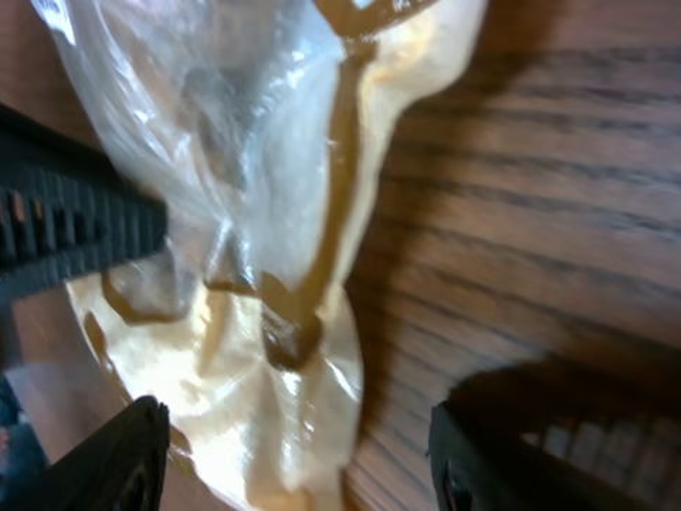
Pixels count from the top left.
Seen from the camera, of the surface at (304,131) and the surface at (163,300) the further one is the surface at (163,300).
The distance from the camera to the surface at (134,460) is seven centimetres.
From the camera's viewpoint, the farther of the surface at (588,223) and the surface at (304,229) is the surface at (304,229).
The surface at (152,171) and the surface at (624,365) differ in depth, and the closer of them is the surface at (624,365).
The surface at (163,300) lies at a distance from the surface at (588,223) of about twelve centimetres.
